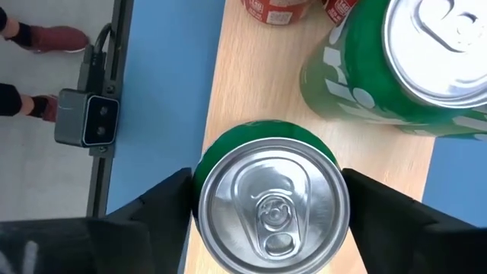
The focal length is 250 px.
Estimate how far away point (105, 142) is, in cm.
22.6
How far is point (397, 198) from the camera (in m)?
0.076
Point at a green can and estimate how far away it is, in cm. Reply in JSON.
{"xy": [394, 69], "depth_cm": 8.3}
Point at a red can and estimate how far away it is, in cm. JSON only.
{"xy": [275, 11], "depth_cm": 16.3}
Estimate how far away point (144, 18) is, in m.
0.239
